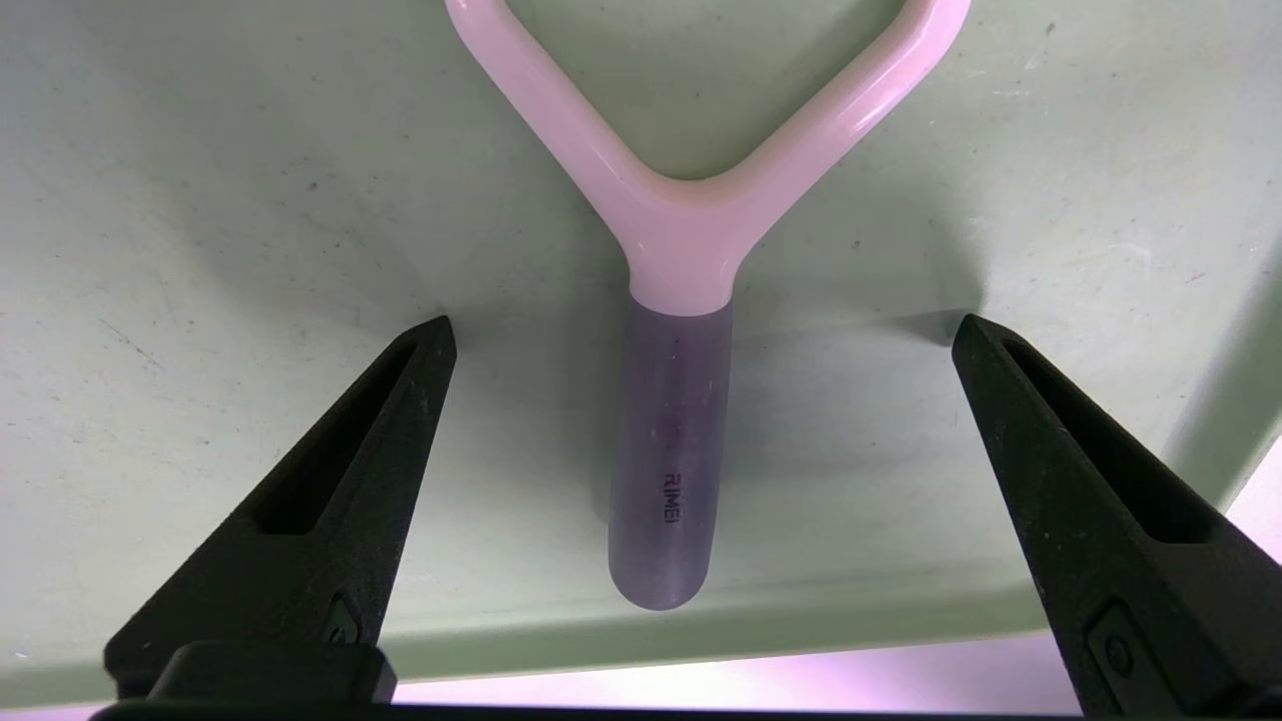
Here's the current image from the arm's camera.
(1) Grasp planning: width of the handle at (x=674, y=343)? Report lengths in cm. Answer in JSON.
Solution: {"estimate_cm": 2.0}
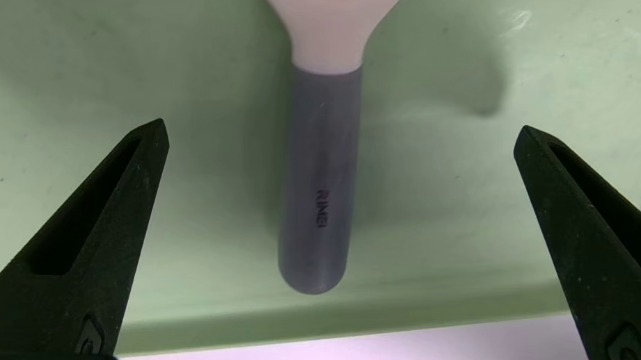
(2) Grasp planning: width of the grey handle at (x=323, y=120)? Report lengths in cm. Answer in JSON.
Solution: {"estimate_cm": 1.9}
